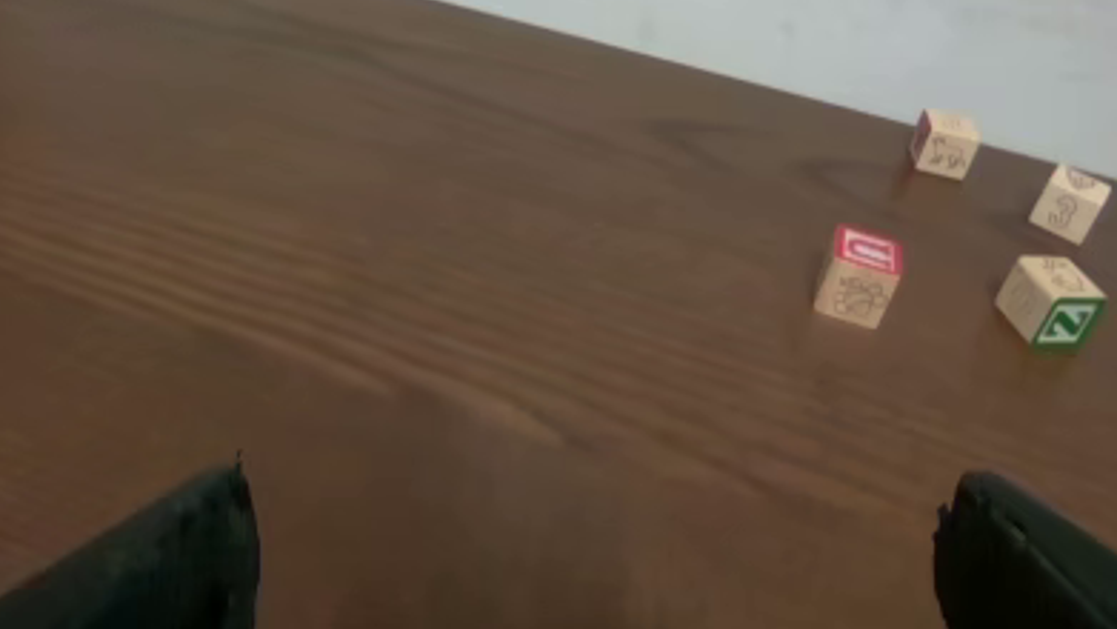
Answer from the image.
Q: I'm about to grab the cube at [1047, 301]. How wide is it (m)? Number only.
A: 0.044
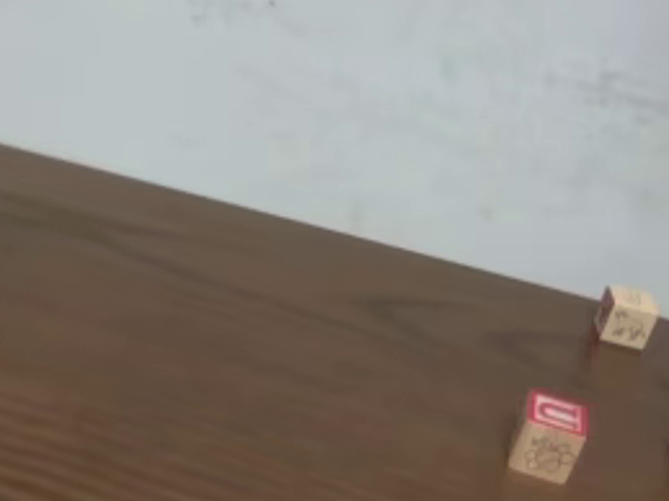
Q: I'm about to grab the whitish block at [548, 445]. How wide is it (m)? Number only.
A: 0.031
